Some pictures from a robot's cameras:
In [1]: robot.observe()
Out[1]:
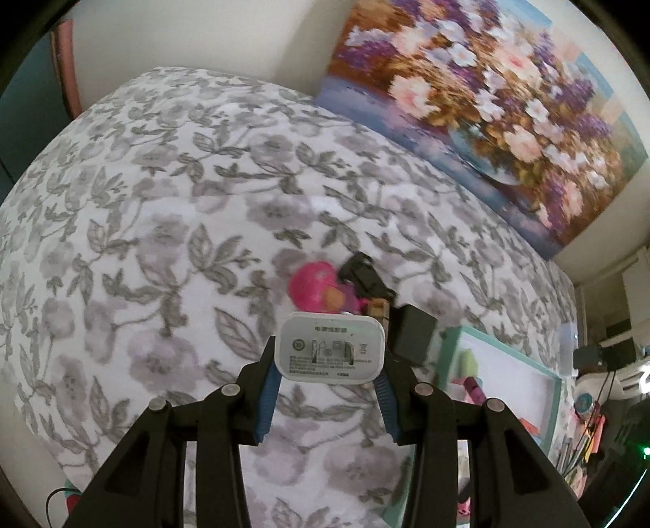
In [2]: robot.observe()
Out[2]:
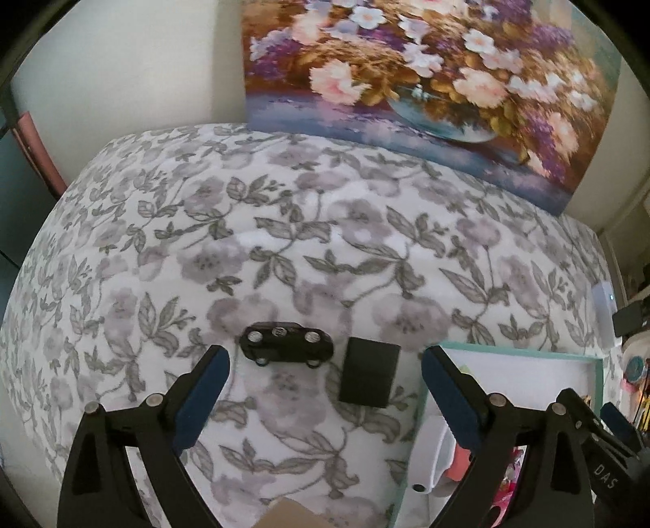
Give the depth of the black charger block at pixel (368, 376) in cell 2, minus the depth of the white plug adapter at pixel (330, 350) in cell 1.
8.5 cm
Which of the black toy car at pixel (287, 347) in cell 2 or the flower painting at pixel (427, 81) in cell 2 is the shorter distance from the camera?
the black toy car
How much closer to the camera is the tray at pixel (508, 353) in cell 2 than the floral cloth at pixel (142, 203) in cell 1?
4.6 cm
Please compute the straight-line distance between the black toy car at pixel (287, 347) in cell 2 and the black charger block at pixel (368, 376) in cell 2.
6.3 cm
